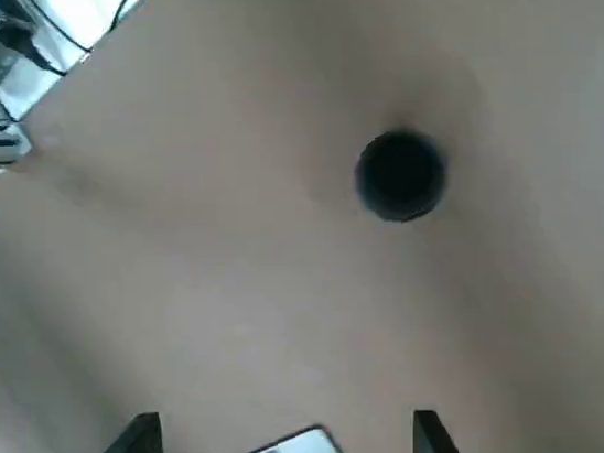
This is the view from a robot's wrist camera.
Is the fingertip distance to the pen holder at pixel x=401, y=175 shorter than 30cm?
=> no
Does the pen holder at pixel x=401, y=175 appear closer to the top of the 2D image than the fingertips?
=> yes
